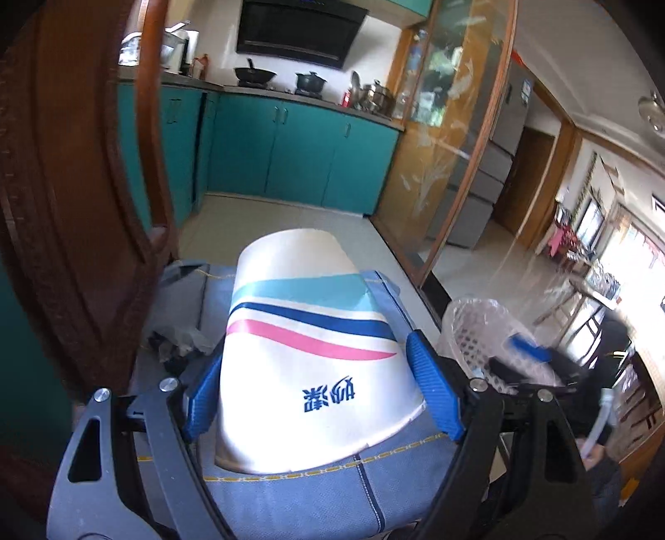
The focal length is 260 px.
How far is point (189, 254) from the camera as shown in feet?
3.560

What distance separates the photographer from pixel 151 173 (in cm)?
26.6

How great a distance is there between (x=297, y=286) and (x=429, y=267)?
1299mm

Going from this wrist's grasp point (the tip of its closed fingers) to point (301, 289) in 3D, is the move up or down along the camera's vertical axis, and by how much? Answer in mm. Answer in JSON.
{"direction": "up", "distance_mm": 26}

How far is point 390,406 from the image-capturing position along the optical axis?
0.078 m

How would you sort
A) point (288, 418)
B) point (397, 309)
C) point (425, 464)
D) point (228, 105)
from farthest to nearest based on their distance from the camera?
point (228, 105)
point (397, 309)
point (425, 464)
point (288, 418)

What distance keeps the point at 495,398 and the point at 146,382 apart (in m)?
0.304

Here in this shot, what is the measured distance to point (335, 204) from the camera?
1868mm

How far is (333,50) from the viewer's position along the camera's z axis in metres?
1.477

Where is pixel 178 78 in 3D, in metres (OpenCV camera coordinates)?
(-0.524, -0.683, 0.622)

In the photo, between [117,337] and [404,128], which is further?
[404,128]

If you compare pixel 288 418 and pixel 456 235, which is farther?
pixel 456 235

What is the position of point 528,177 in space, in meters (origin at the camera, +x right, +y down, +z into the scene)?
(3.615, -1.572, 3.214)

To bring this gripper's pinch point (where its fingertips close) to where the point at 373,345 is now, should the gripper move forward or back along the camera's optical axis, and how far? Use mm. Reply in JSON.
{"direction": "back", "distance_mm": 40}

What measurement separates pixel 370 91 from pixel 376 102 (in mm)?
111

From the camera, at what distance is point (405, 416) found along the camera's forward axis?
0.077 m

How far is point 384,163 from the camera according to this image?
1.735 meters

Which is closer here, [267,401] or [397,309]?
[267,401]

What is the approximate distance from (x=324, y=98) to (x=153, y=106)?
1.956m

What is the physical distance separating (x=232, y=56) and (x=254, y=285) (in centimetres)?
226.7

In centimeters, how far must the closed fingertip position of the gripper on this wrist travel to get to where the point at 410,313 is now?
112.1

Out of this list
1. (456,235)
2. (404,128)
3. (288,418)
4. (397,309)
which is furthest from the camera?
(456,235)

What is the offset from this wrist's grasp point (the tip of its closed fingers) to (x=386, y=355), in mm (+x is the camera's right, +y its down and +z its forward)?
(24, -2, -41)

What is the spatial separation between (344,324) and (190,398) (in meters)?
0.061

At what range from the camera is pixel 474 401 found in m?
0.063

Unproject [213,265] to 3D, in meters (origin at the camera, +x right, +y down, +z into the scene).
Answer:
(-0.188, -0.003, 0.408)

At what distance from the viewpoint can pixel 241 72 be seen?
1.332 metres
